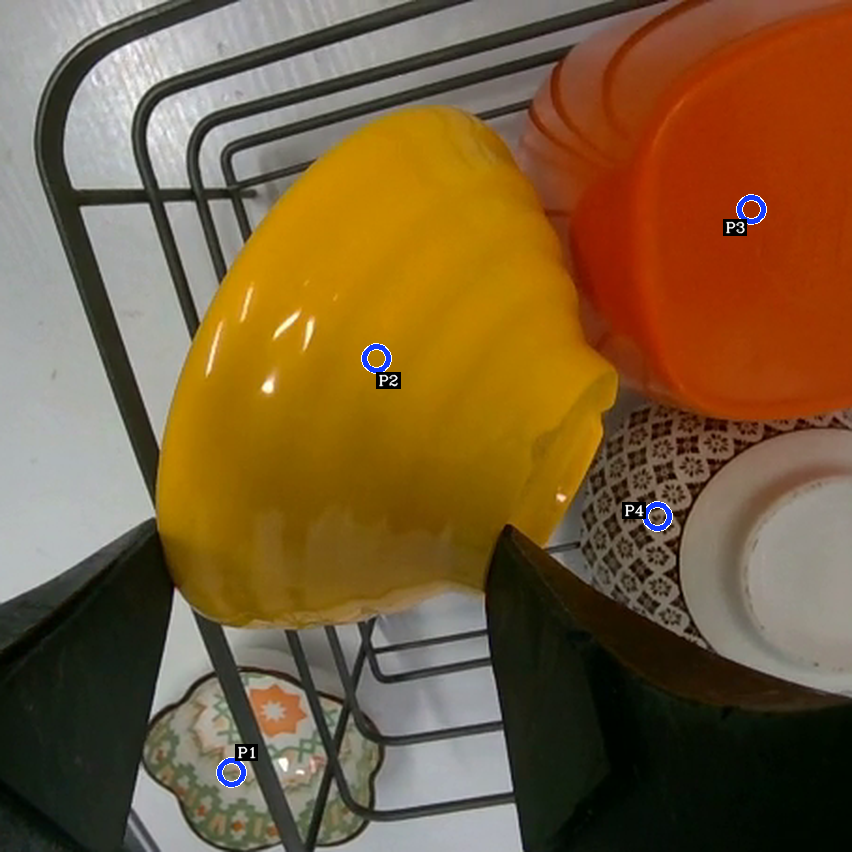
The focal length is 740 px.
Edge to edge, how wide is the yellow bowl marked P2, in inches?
~3.4 inches
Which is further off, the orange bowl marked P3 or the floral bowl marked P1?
the floral bowl
